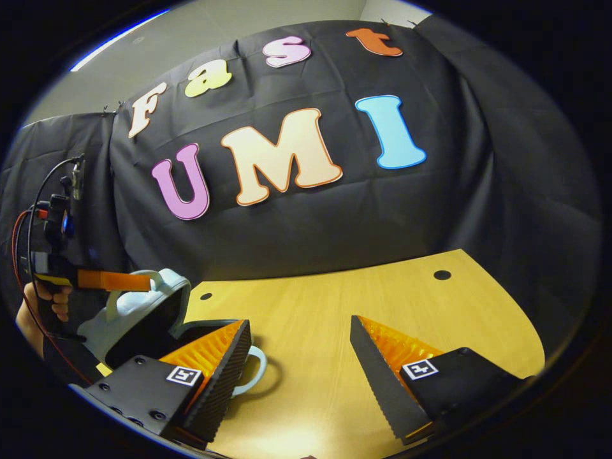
Measured from the camera, the point at (294, 153) is 64.5 cm away.
The distance between the lens and the point at (367, 160) is 62.6 cm.
Of the point at (267, 134) and the point at (368, 335), the one farther from the camera is the point at (267, 134).
From the viewpoint of this photo, the point at (335, 201) is 67.8 cm away.
